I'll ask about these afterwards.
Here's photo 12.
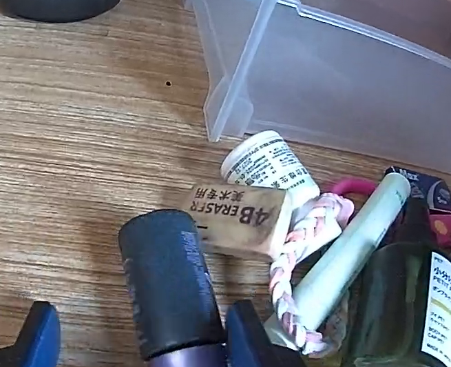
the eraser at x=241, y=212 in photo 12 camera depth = 14.5 cm
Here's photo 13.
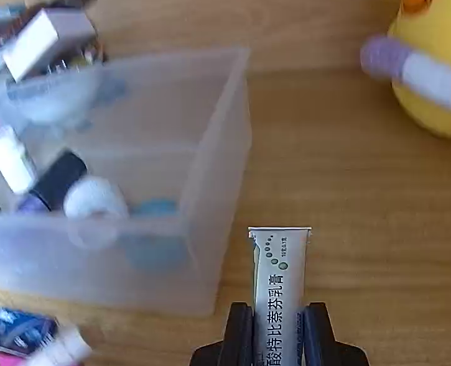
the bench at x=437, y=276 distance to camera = 17.1 cm
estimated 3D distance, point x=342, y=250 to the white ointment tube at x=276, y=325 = 10.6 cm
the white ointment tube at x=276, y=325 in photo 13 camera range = 10.3 cm
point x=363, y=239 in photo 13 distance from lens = 20.0 cm
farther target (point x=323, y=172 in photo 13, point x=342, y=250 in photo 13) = Point x=323, y=172 in photo 13
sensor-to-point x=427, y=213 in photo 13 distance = 20.4 cm
